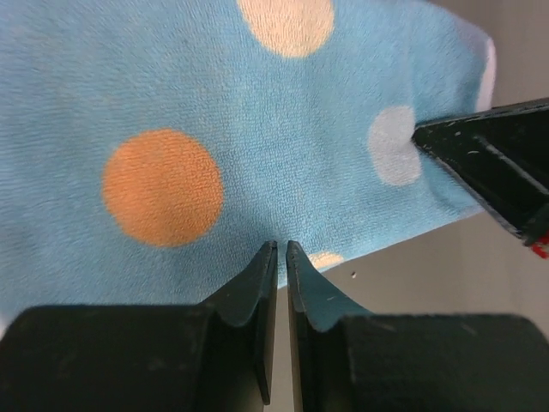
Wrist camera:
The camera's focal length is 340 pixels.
lens-to-pixel x=220, y=172 distance:
14.1 centimeters
deeper of pixel x=417, y=117 and pixel x=84, y=209:
pixel x=417, y=117
lens-to-pixel x=314, y=114 distance:
15.8 centimeters
pixel x=488, y=145 camera distance:
16.9 centimeters
